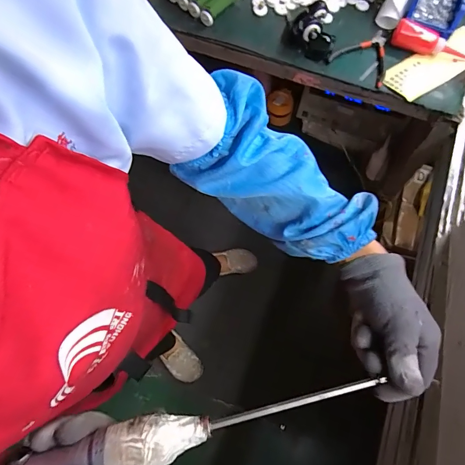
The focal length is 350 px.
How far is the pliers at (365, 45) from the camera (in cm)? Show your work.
Opposite edges: (326, 61), (384, 61)
Actual size across the line of sight ≈ 11.9 cm
Size in pixels = 384 - 326 = 58 px
Distance = focal length * actual size / size in pixels = 350 * 11.9 / 58 = 71.8 cm
